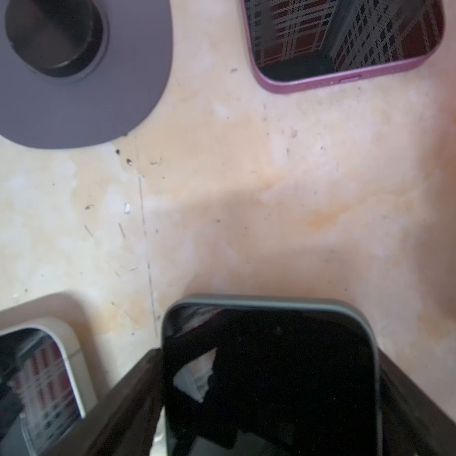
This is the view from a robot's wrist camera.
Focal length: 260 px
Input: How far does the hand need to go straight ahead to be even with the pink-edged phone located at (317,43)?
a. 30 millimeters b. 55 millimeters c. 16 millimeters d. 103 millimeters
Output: b
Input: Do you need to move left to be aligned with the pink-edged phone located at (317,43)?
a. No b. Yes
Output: a
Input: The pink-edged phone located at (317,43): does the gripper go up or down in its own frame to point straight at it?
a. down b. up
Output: b
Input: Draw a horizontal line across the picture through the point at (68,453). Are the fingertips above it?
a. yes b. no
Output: a
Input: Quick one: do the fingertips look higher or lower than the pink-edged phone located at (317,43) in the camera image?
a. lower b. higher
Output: a
